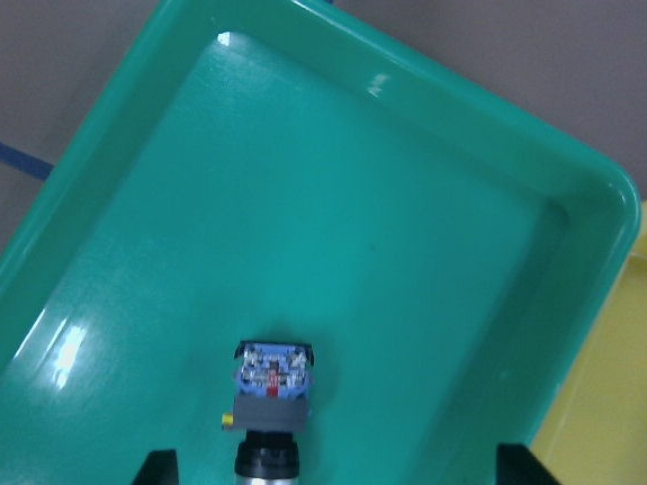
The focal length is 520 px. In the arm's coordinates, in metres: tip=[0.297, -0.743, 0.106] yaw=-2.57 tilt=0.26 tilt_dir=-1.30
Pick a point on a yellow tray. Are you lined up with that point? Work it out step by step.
Yellow tray: pixel (593, 443)
Where the gripper would land: (310, 423)
Offset right in the image ≈ 0.148 m
Offset up in the image ≈ -0.019 m
Image right, in the arm's axes = (cos(yaw), sin(yaw)) = (cos(-2.57), sin(-2.57)) = (-0.841, -0.541)
Image up, in the arm's axes = (-sin(yaw), cos(yaw)) = (0.541, -0.841)
Move = offset right × image right + offset up × image up = 0.148 × (-0.841, -0.541) + (-0.019) × (0.541, -0.841) = (-0.135, -0.064) m
Goal = tip + move = (0.297, -0.743) + (-0.135, -0.064) = (0.162, -0.807) m
Distance to move = √((-0.135)² + (-0.064)²) = 0.149 m
Lined up (within 0.02 m)? 0.149 ≥ 0.02, so no
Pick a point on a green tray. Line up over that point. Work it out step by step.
Green tray: pixel (278, 174)
Where the gripper would land: (310, 423)
Offset right in the image ≈ -0.011 m
Offset up in the image ≈ 0.120 m
Image right, in the arm's axes = (cos(yaw), sin(yaw)) = (cos(-2.57), sin(-2.57)) = (-0.841, -0.541)
Image up, in the arm's axes = (-sin(yaw), cos(yaw)) = (0.541, -0.841)
Move = offset right × image right + offset up × image up = -0.011 × (-0.841, -0.541) + 0.120 × (0.541, -0.841) = (0.074, -0.095) m
Goal = tip + move = (0.297, -0.743) + (0.074, -0.095) = (0.371, -0.838) m
Distance to move = √(0.074² + (-0.095)²) = 0.120 m
Lined up already (within 0.02 m)? 0.120 ≥ 0.02, so no
